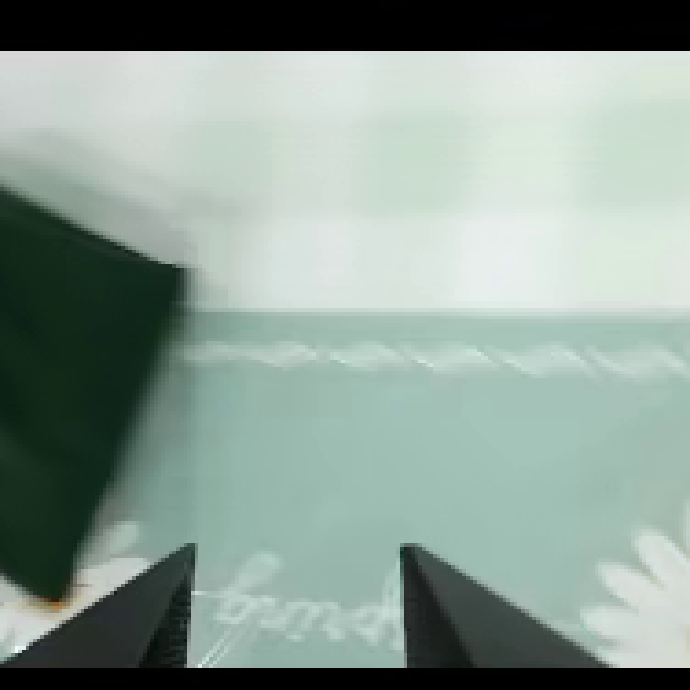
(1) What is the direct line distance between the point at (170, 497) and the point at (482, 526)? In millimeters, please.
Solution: Around 147 millimeters, point to point.
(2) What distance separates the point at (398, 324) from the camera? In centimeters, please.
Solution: 35.5 centimeters, roughly.
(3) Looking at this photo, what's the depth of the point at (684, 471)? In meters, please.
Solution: I'd say 0.336 meters.
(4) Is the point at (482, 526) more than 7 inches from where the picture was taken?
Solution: Yes.
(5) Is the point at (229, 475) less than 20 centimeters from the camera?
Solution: No.
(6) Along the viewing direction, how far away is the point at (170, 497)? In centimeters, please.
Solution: Its depth is about 39.5 centimeters.
